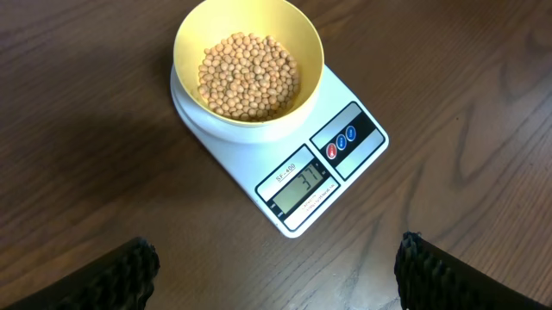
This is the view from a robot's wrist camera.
In the image from the wrist camera, what shift lines the gripper up on the bowl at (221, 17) in cm? Just the number. Use signs: + is right and down. (-4.9, -7.3)
What's the sideways correction so the jaws line up with the white digital scale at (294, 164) in cm? Just the number. Use signs: + is right. 1.6
How far ahead of the fingertips, in the direction they point, is the white digital scale in cm? Just the number. 16.7
Sideways adjustment for the display in cm? Just the number. Use signs: + is right. 2.9
